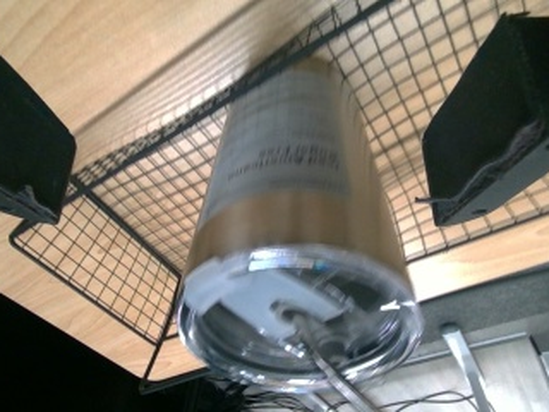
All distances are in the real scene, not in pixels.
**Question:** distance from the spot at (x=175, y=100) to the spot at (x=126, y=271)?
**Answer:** roughly 0.209m

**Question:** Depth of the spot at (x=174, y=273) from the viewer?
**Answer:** roughly 0.384m

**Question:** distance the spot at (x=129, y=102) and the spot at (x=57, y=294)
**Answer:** roughly 0.273m

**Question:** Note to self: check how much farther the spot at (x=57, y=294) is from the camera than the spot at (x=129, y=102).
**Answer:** roughly 0.151m

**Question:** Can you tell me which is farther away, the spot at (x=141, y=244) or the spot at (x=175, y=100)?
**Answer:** the spot at (x=141, y=244)

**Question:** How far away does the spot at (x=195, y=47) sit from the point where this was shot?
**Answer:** roughly 0.243m

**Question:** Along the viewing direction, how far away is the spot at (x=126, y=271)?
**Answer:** roughly 0.391m

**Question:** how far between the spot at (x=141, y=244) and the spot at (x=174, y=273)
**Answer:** roughly 0.048m

